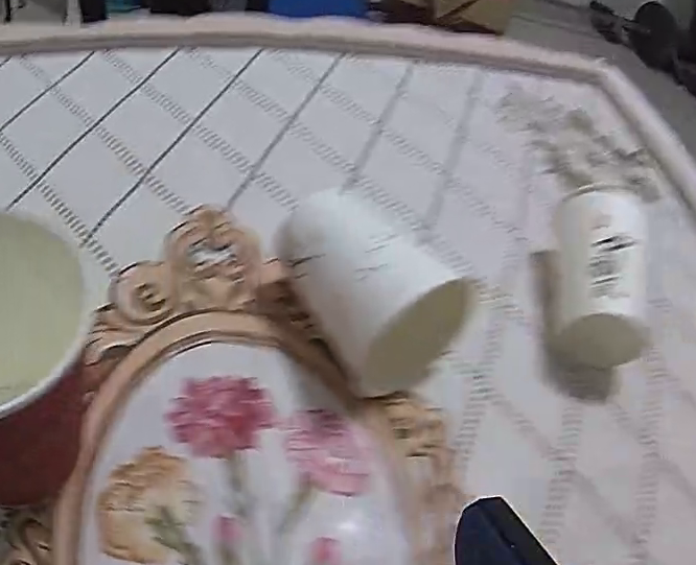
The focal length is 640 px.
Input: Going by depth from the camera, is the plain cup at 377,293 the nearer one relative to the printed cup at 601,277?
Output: Yes
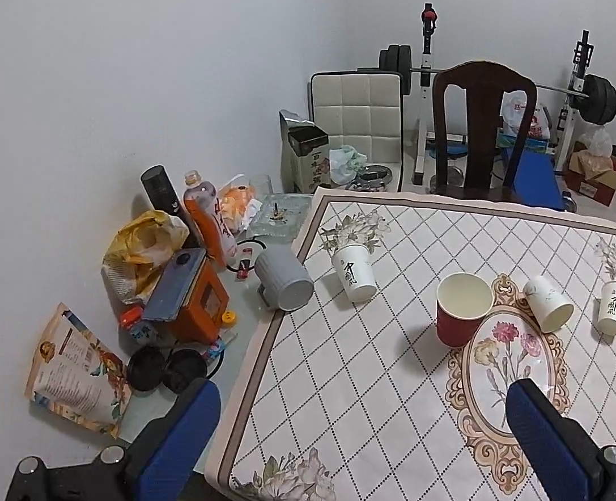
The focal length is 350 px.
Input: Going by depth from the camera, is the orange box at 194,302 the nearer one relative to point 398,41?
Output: Yes
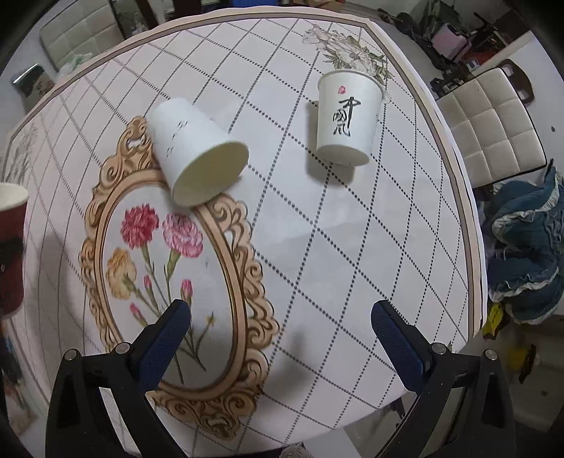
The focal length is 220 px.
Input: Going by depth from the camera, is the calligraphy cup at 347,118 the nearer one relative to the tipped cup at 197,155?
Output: No
